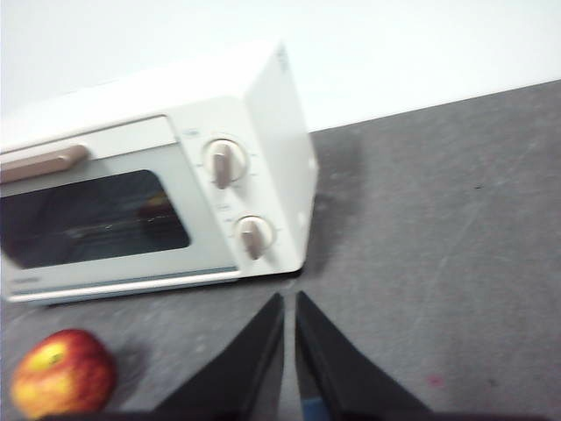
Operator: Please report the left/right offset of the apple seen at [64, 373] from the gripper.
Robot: Left: 17.2 cm
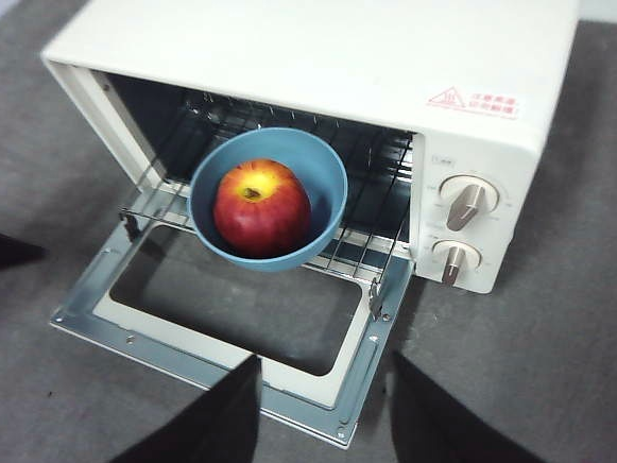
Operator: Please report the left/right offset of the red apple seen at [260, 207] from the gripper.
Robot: Left: 4.3 cm
